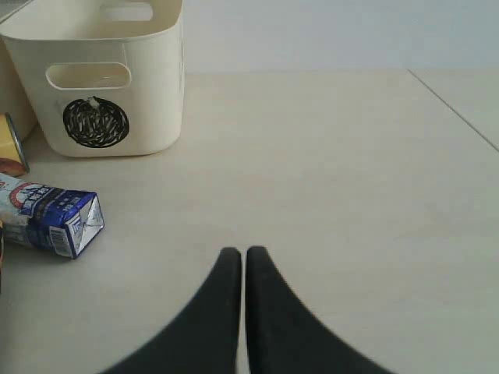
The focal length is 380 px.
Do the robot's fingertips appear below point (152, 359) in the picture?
No
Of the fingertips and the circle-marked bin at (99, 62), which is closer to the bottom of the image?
The fingertips
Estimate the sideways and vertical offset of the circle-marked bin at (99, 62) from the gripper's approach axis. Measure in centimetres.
Left by 14.2cm, up by 3.9cm
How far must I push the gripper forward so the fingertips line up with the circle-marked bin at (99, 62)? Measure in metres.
0.294m
